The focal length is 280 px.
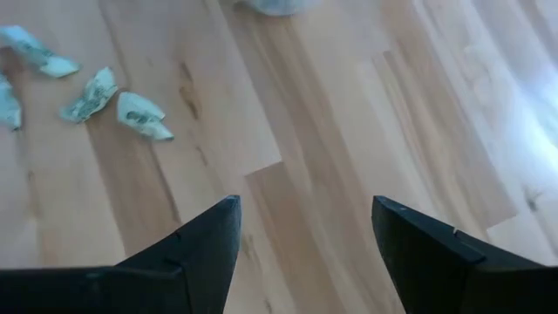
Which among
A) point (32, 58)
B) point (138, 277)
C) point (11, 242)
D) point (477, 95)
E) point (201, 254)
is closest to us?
point (138, 277)

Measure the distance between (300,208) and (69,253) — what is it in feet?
0.56

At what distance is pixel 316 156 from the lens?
0.23 m

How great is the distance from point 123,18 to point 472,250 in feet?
0.92

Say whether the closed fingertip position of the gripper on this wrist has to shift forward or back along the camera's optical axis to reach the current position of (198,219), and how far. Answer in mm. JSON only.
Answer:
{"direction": "back", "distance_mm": 24}

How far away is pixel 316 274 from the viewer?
0.687 feet

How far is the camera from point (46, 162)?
20.9 cm

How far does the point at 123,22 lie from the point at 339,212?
9.25 inches

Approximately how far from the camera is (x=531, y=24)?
0.859 feet

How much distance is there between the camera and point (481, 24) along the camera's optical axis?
0.26 metres

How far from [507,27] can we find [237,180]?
283 mm

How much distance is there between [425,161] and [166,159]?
0.679ft

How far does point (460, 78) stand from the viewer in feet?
0.81

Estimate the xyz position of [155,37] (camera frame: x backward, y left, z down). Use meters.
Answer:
(-0.233, 0.104, -0.099)

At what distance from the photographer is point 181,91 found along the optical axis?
0.742 feet

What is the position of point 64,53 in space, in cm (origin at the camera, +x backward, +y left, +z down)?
(-22.5, 17.4, -8.4)

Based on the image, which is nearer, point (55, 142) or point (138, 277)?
point (138, 277)

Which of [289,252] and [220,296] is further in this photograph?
[289,252]

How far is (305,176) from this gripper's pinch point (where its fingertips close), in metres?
0.11

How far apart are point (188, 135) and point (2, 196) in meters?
0.14

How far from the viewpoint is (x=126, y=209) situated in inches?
8.17

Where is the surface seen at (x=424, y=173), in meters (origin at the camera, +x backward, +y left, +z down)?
(-0.229, -0.116, 0.012)

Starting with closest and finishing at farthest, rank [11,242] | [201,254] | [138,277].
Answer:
[138,277] → [201,254] → [11,242]

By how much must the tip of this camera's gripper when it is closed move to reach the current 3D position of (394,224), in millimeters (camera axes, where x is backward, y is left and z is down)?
(21, -25, 2)

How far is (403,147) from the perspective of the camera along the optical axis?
0.23m

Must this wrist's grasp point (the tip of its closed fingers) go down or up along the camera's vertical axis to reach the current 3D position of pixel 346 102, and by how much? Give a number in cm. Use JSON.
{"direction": "up", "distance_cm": 6.5}
